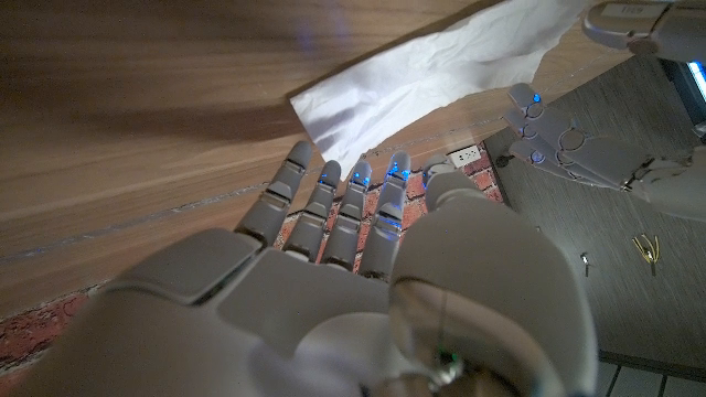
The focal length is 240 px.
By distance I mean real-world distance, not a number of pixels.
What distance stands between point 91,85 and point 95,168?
0.066 meters

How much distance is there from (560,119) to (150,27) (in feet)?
0.761

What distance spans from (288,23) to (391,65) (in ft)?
0.237

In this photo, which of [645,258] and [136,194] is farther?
[645,258]

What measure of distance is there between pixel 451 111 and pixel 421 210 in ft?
1.480

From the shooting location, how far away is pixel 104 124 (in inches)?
4.27

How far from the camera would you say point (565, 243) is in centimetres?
172.5

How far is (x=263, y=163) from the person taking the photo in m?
0.222

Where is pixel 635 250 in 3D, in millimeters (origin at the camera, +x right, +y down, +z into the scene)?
(1628, 237, 1433)

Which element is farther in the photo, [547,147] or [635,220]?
[635,220]

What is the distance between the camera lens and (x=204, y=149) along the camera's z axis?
0.160 metres

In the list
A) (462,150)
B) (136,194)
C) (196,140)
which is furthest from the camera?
(462,150)

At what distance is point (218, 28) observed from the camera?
0.090 meters

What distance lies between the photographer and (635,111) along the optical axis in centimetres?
129.1

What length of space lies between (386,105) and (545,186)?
202.9cm

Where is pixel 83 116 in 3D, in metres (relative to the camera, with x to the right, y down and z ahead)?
(-0.112, -0.034, 0.101)

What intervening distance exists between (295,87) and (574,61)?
1.334 ft

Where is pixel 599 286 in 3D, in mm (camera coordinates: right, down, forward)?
(1603, 484, 1623)

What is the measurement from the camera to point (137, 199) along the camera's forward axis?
0.185m

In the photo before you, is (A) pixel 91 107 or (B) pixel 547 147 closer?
(A) pixel 91 107

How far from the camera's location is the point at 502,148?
6.272ft

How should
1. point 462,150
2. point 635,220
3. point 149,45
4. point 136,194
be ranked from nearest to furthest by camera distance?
point 149,45 < point 136,194 < point 462,150 < point 635,220

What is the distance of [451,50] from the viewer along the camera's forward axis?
165 mm
